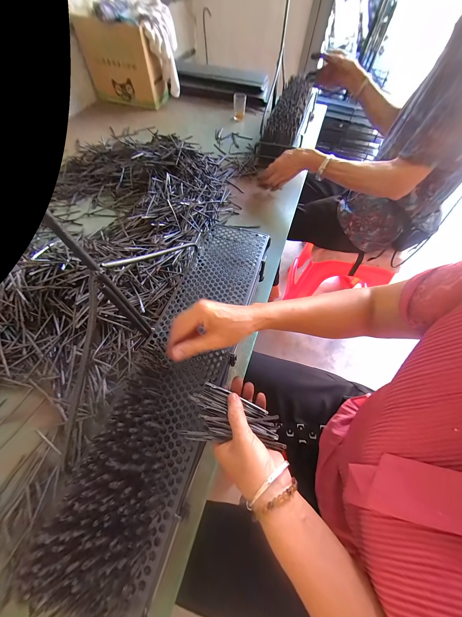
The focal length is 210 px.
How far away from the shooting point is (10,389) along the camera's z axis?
38.8 centimetres

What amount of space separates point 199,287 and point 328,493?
442 mm

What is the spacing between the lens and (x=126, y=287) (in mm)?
468

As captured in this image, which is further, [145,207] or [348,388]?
[145,207]

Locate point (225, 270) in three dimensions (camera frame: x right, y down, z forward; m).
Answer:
(-0.014, -0.095, 0.522)

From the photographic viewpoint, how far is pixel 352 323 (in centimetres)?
33.1

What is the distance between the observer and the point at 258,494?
8.33 inches

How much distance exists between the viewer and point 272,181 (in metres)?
0.653

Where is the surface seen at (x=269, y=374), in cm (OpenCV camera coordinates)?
(8.2, 14.2, 44.5)

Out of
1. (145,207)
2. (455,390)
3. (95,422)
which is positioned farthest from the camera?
(145,207)

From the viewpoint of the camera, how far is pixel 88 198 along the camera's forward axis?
0.667 metres

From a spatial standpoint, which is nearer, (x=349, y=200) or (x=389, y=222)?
(x=389, y=222)

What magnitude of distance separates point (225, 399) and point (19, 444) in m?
0.376

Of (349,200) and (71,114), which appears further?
(71,114)

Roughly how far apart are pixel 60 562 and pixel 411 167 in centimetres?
83.9

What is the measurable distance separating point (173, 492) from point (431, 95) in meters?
0.912

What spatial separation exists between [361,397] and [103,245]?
0.636 meters

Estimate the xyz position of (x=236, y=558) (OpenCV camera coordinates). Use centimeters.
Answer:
(1.2, 55.0, 45.8)

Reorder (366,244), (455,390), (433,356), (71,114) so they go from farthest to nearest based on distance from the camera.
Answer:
(71,114)
(366,244)
(433,356)
(455,390)

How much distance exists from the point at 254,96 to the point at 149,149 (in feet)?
2.644

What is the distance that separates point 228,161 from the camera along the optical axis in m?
0.808

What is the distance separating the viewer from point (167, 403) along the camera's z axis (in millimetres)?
310

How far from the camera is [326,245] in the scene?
2.550 ft
